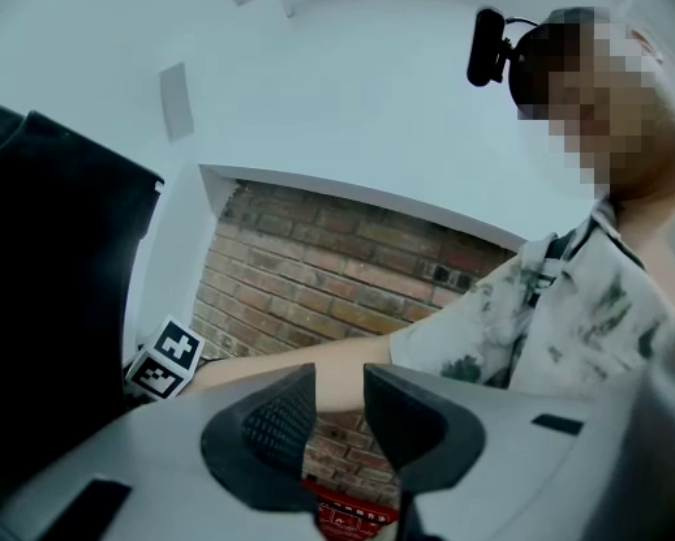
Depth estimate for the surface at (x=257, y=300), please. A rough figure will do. Roughly 57 cm
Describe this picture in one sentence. Seen past two dark gripper jaws, a person with a blurred face and a patterned short-sleeved shirt reaches an arm out in front of a white wall with a recessed area of brick.
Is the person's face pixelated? Yes, it's pixelated.
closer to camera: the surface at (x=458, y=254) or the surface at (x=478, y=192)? The surface at (x=478, y=192)
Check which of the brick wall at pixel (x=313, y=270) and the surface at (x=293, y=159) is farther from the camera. The brick wall at pixel (x=313, y=270)
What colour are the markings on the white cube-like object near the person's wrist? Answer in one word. Black
